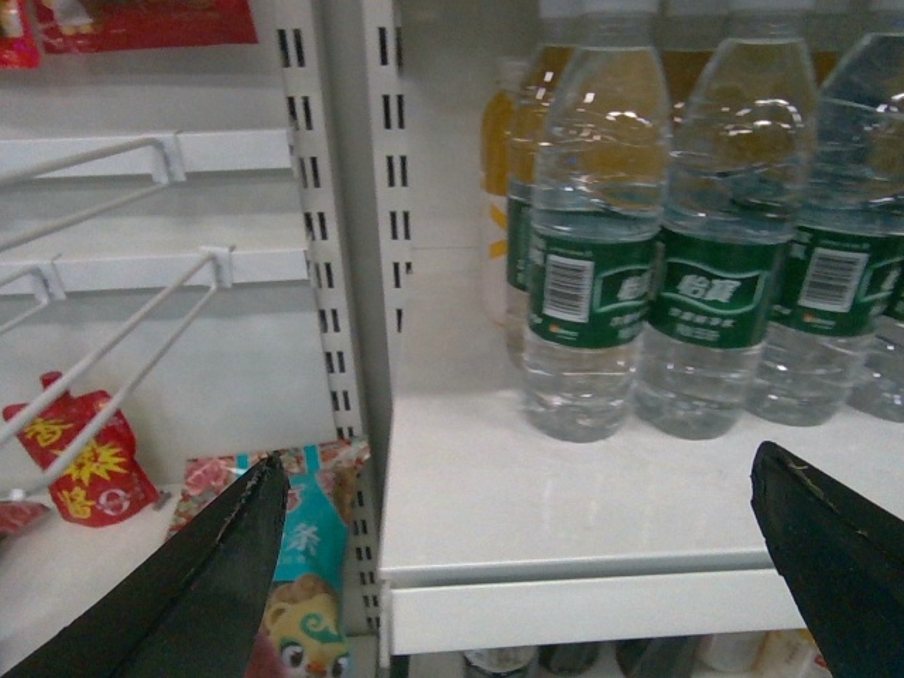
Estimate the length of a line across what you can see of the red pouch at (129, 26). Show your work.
True size ≈ 14.9 cm
Endpoints: (40, 26), (253, 26)
Size in the image = 253 - 40 = 213 px
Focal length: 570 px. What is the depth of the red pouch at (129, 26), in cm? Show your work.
Depth = focal length * true size / size in the image = 570 * 14.9 / 213 = 39.9 cm
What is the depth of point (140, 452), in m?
0.610
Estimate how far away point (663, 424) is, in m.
0.326
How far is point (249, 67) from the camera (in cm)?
44.7
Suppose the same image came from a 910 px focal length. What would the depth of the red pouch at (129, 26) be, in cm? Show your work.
Depth = focal length * true size / size in the image = 910 * 14.9 / 213 = 63.7 cm
